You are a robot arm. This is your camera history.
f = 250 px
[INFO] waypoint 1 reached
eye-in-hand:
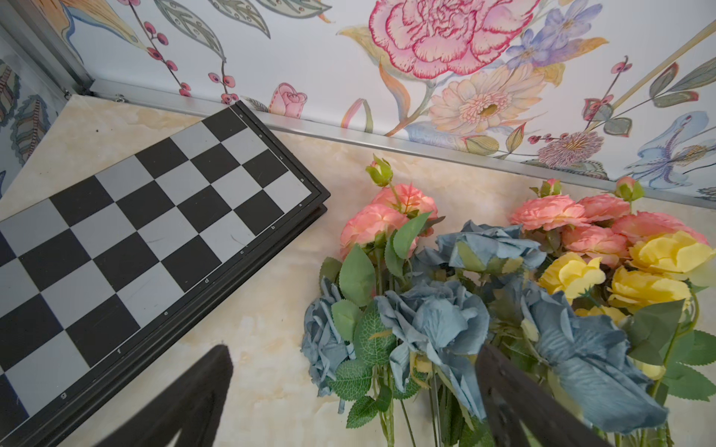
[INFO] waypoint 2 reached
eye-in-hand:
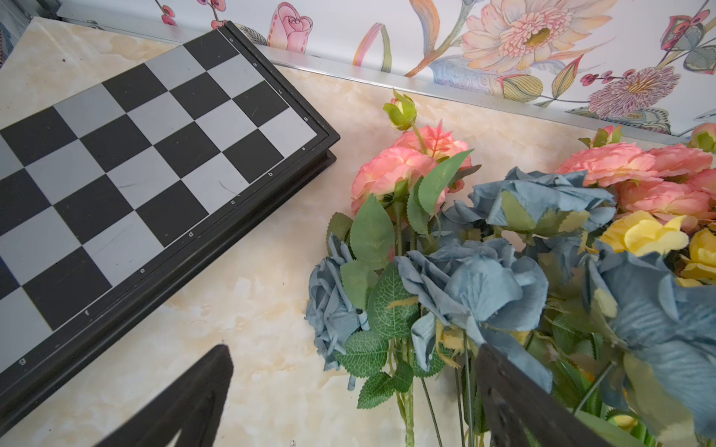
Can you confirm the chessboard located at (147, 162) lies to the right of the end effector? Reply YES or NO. NO
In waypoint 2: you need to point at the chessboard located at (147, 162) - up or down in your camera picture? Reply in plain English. In the camera picture, the jaws need to travel toward the chessboard located at (147, 162) by going up.
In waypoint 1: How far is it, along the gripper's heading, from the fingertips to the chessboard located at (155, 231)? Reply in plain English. The gripper's remaining advance to be level with the chessboard located at (155, 231) is 5.2 in.
